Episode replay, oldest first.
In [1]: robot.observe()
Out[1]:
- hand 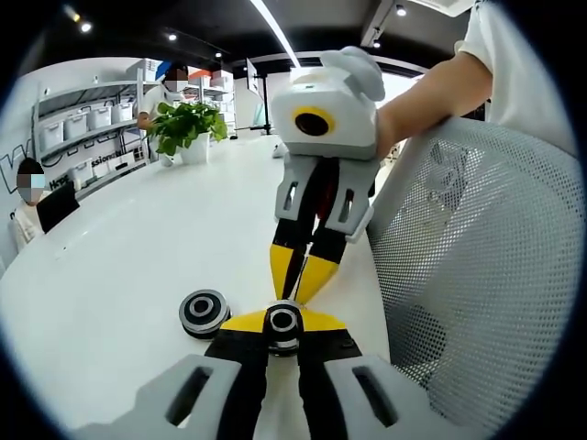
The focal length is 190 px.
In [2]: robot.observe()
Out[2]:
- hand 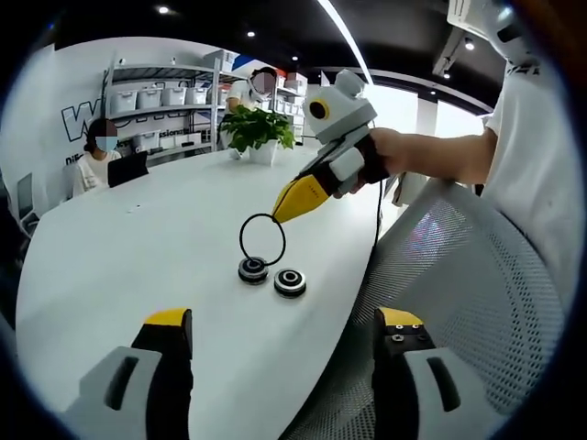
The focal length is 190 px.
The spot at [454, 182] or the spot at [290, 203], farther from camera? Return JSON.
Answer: {"answer": "spot at [454, 182]"}
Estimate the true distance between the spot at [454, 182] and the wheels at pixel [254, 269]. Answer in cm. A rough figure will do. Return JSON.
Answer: {"answer_cm": 34}
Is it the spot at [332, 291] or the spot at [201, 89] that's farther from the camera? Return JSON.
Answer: {"answer": "spot at [201, 89]"}
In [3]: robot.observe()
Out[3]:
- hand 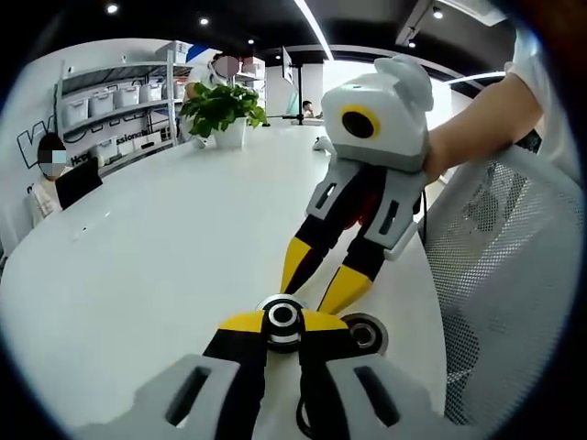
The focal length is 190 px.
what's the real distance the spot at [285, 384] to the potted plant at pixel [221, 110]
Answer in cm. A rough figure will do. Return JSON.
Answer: {"answer_cm": 79}
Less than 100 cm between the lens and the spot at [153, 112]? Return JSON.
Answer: {"answer": false}
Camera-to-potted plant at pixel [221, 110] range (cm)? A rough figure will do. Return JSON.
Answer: {"answer_cm": 62}
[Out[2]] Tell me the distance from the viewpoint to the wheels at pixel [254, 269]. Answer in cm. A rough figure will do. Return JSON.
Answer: {"answer_cm": 26}
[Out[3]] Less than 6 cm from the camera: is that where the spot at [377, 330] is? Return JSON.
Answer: {"answer": false}
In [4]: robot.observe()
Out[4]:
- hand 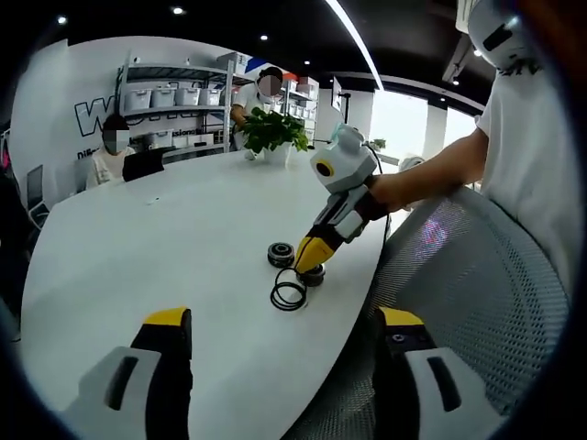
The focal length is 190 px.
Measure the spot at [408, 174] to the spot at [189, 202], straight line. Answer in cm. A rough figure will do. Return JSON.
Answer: {"answer_cm": 51}
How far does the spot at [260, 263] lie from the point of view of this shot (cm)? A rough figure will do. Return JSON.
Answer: {"answer_cm": 29}
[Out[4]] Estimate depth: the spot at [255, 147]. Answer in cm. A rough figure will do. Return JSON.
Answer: {"answer_cm": 92}
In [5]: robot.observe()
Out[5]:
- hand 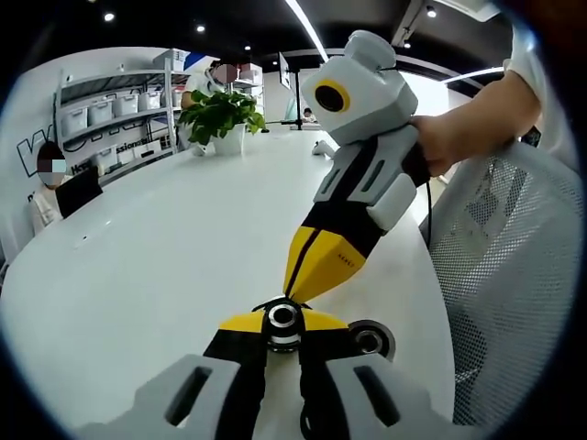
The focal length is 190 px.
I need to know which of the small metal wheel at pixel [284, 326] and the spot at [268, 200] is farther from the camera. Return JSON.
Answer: {"answer": "spot at [268, 200]"}
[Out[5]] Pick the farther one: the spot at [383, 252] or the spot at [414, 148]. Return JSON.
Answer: {"answer": "spot at [383, 252]"}
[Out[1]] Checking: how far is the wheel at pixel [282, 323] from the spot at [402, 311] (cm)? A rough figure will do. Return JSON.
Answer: {"answer_cm": 15}
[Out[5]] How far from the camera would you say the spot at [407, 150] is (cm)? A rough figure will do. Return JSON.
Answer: {"answer_cm": 9}
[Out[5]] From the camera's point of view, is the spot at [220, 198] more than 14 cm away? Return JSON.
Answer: {"answer": true}
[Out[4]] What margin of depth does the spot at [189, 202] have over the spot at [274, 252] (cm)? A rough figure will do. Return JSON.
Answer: {"answer_cm": 18}
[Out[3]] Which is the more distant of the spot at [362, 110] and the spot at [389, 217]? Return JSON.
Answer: {"answer": "spot at [389, 217]"}
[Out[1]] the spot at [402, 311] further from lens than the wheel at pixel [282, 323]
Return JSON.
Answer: {"answer": true}
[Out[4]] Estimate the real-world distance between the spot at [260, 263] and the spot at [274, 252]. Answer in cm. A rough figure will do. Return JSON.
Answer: {"answer_cm": 3}
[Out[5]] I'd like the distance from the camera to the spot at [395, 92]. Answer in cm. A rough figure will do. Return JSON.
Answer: {"answer_cm": 9}
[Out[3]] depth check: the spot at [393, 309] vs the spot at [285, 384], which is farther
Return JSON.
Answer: {"answer": "spot at [393, 309]"}
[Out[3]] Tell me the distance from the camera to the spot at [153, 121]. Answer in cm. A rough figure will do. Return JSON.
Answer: {"answer_cm": 197}
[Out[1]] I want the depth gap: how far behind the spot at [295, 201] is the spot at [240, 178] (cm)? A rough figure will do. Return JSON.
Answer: {"answer_cm": 33}
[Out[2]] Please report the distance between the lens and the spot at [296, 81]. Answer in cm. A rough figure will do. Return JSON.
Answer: {"answer_cm": 366}
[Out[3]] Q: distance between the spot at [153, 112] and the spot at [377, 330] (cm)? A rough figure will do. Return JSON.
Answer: {"answer_cm": 314}
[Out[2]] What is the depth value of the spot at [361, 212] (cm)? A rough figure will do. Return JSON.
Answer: {"answer_cm": 50}
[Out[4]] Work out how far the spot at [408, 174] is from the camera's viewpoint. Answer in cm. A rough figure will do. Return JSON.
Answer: {"answer_cm": 24}
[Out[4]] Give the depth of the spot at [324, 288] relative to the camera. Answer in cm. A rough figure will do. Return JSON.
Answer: {"answer_cm": 26}
